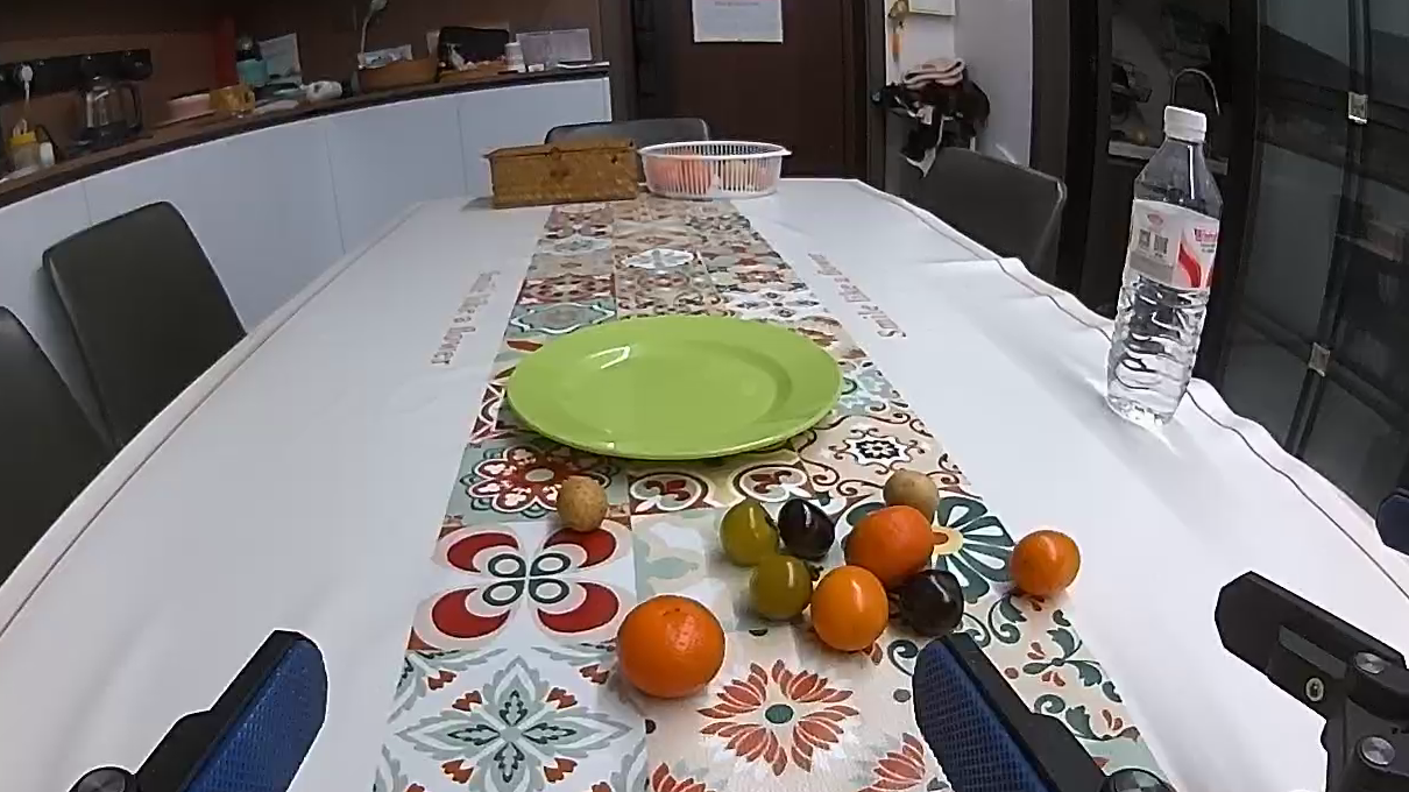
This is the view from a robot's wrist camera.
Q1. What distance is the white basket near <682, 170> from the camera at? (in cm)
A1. 114.6 centimeters.

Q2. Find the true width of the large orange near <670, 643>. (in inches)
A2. 1.5 inches.

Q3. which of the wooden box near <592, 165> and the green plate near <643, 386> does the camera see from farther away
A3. The wooden box.

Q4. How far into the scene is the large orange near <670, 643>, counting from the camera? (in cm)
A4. 24.5 centimeters.

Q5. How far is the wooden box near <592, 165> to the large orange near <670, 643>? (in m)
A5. 1.054 meters.

